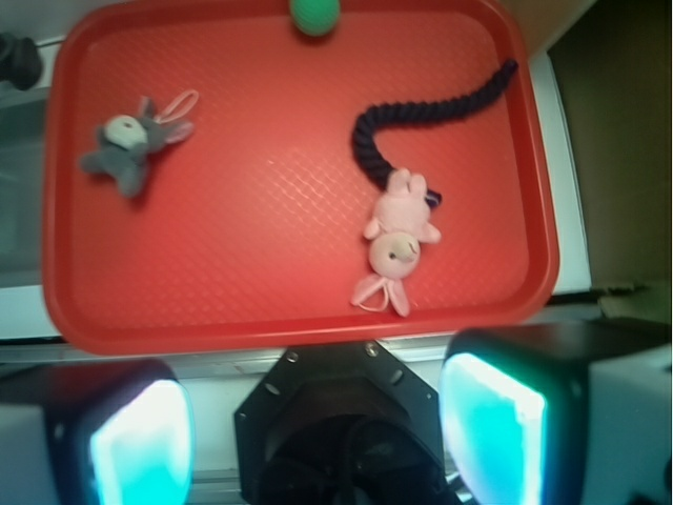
What's the depth of point (578,52) in this frame? (in mm) Tell me briefly. -> Relative to the camera, point (578,52) sits at a depth of 274mm.
Give the depth of point (539,175) relative to the camera. (in mm) Tell me briefly. -> Point (539,175) is at a depth of 279mm.
How far would I have to move to get from point (446,278) to point (43,139) in a straight line? (in mm) Tell me briefly. -> The Euclidean distance from point (446,278) to point (43,139) measures 369mm.
